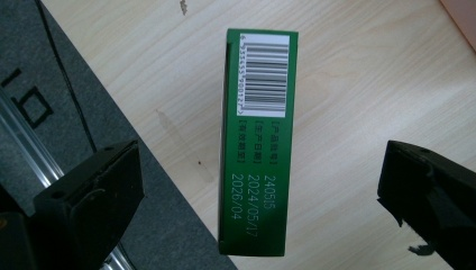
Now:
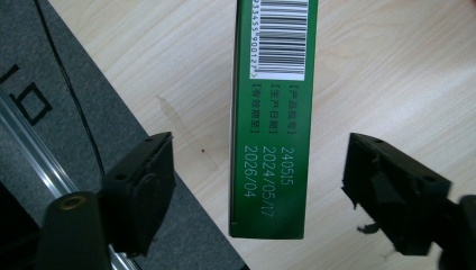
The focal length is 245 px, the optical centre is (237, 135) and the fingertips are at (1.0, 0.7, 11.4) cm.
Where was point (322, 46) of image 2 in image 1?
[313, 66]
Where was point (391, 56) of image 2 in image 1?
[378, 76]
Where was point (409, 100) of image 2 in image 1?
[395, 117]
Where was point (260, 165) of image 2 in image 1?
[245, 191]
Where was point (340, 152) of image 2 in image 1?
[330, 165]
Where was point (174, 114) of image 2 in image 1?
[172, 127]
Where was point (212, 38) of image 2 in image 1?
[209, 57]
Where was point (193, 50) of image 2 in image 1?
[191, 67]
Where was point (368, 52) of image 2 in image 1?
[357, 71]
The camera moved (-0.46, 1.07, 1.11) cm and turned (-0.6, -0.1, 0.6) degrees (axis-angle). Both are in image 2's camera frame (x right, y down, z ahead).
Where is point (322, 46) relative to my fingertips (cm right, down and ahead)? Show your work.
In image 1: (313, 66)
Lens distortion: small
With the camera's turn undone = (313, 66) rotated by (0.6, 0.1, -0.6) degrees = (313, 62)
Parallax in y = 62 - 46 = 16 px
Pixels from centre = 62 - 135 = -73 px
Depth = (focal length * move down - pixels from centre * move ahead) / parallax = (245 * 1.07 - (-73) * 1.11) / 16 = (262.15 - (-81.03)) / 16 = 343.18 / 16 = 21.4 cm
Right of the camera = (x - centre x) * depth / focal length = (322 - 237) * 21.4 / 245 = 7.4 cm
Down from the camera = (y - centre y) * depth / focal length = (46 - 135) * 21.4 / 245 = -7.8 cm
Offset = (right, down, depth) - fingertips = (7.4, -7.8, 21.4) - (1.0, 0.7, 11.4) = (6.4, -8.5, 10.0) cm
Would closing now pinch that exact spot? no
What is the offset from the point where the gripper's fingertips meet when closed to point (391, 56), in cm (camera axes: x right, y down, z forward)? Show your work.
In image 1: (378, 76)
Lens distortion: small
With the camera's turn undone = (378, 76) rotated by (0.6, 0.1, -0.6) degrees = (378, 72)
Parallax in y = 72 - 56 = 16 px
Pixels from centre = 72 - 135 = -63 px
Depth = (focal length * move down - pixels from centre * move ahead) / parallax = (245 * 1.07 - (-63) * 1.11) / 16 = (262.15 - (-69.93)) / 16 = 332.08 / 16 = 20.8 cm
Right of the camera = (x - centre x) * depth / focal length = (391 - 237) * 20.8 / 245 = 13.1 cm
Down from the camera = (y - centre y) * depth / focal length = (56 - 135) * 20.8 / 245 = -6.7 cm
Offset = (right, down, depth) - fingertips = (13.1, -6.7, 20.8) - (1.0, 0.7, 11.4) = (12.1, -7.4, 9.4) cm
Would closing now pinch that exact spot? no
